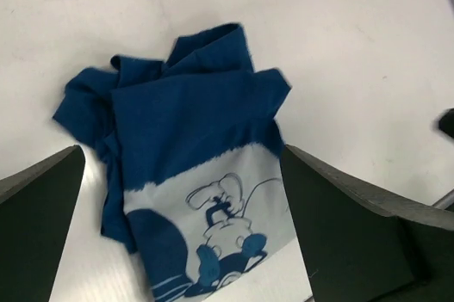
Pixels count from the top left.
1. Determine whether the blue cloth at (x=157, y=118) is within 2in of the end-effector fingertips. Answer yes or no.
no
